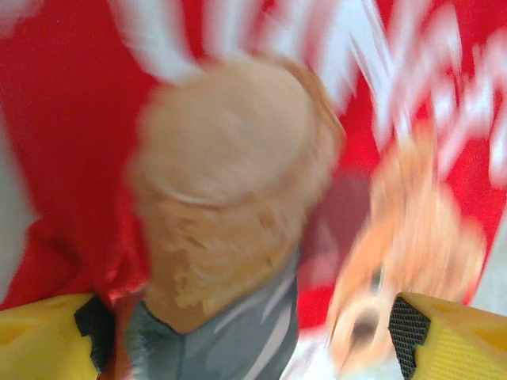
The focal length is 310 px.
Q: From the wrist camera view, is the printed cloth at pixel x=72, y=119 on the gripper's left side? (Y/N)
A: Y
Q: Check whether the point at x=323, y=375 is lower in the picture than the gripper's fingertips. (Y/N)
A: Y
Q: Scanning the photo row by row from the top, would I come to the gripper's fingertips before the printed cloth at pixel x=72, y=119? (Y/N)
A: N
